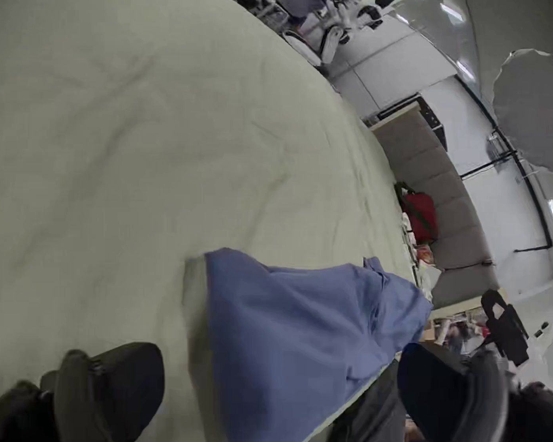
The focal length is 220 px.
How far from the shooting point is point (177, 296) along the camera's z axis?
0.119m

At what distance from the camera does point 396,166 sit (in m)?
1.132

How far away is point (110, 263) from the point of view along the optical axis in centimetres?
9.8

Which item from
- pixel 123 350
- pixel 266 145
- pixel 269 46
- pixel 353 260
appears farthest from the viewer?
pixel 269 46

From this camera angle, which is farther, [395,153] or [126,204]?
[395,153]

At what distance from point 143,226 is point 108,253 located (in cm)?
2.8

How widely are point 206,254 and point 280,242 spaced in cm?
8.2

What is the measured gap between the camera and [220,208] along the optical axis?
0.565 feet

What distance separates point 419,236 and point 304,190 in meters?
0.831

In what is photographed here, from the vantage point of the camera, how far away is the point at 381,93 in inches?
96.89

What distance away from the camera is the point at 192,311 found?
0.122 meters

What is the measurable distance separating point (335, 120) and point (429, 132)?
81.9 centimetres

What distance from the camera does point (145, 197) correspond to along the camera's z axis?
0.424 ft

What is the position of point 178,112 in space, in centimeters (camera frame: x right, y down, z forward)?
(-8.9, -10.1, 18.0)

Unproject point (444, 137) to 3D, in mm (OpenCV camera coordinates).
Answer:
(3325, -1754, 3485)

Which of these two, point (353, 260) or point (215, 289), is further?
point (353, 260)

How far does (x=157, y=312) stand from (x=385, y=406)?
1.476ft

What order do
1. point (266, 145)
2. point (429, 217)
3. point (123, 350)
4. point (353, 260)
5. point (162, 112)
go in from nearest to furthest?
point (123, 350) → point (162, 112) → point (266, 145) → point (353, 260) → point (429, 217)

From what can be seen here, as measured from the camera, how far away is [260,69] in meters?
0.373

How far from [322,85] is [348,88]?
2.618 meters

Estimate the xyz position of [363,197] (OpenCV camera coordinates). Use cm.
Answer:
(19.6, -5.4, 48.5)

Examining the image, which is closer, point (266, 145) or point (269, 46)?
point (266, 145)

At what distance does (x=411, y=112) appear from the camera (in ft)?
3.689
